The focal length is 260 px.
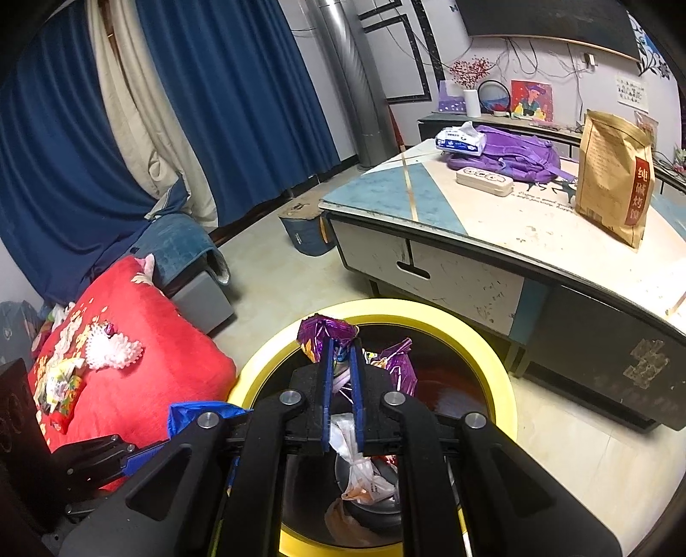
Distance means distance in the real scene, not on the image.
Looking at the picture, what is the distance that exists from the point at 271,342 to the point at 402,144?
2.38 metres

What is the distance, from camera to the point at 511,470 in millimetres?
44

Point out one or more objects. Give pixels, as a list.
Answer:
- brown paper bag (613, 172)

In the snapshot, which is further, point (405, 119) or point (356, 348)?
point (405, 119)

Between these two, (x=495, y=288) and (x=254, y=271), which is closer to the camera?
(x=495, y=288)

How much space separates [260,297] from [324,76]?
194.3 centimetres

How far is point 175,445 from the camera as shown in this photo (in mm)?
51

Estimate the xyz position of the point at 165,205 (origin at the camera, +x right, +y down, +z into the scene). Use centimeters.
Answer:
(-107.0, -46.8, 129.5)

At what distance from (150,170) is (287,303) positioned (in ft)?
4.04

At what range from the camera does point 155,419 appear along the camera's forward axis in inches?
6.75

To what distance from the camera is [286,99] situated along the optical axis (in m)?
1.67

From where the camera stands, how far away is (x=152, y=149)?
118.1 centimetres

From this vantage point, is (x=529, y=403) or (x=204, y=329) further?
(x=204, y=329)

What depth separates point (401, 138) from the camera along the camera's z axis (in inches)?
83.26

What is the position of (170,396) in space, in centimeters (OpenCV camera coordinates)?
(-15.7, 10.6, 18.8)

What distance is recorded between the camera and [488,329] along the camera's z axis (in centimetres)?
57.5

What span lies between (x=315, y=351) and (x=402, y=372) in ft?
0.16

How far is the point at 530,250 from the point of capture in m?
0.38
